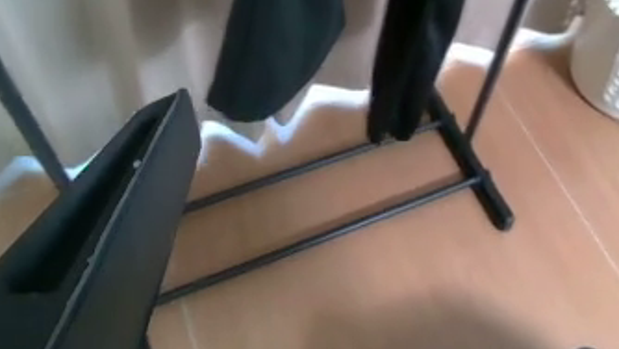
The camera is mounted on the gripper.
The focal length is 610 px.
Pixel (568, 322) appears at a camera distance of 115.0 centimeters.
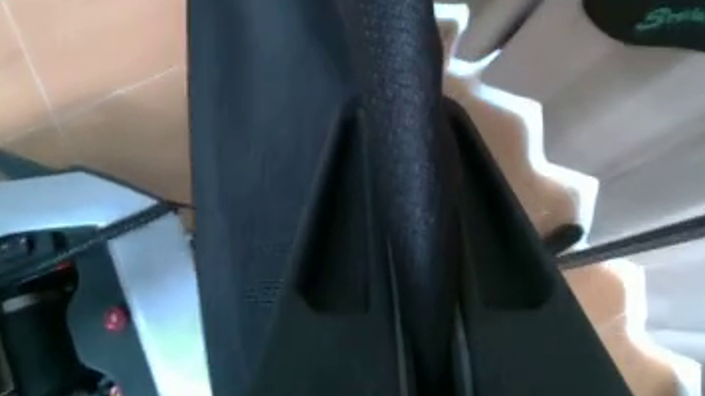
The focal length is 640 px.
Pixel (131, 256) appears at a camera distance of 87.3 centimeters.
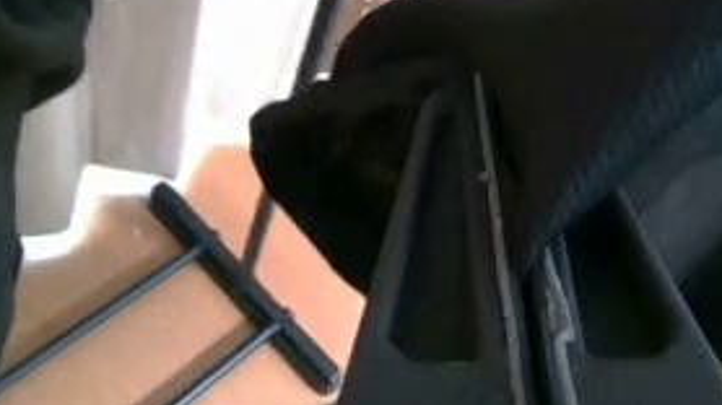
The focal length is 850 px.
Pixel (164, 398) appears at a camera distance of 117.4 centimeters.
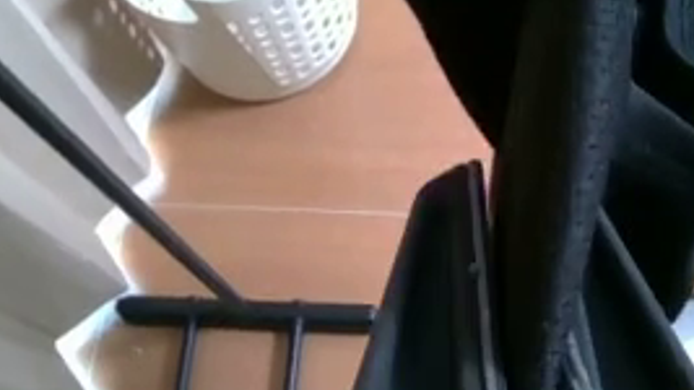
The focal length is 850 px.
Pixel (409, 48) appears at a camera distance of 147.3 centimeters.
